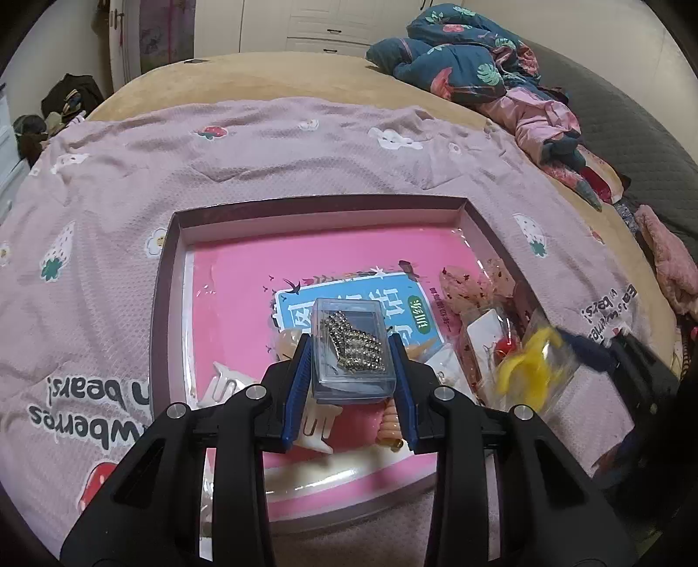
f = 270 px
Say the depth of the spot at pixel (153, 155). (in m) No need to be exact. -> roughly 0.26 m
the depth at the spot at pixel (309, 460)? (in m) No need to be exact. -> roughly 0.14 m
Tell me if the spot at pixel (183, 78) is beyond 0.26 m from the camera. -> yes
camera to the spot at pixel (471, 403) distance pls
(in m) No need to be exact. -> roughly 0.07 m
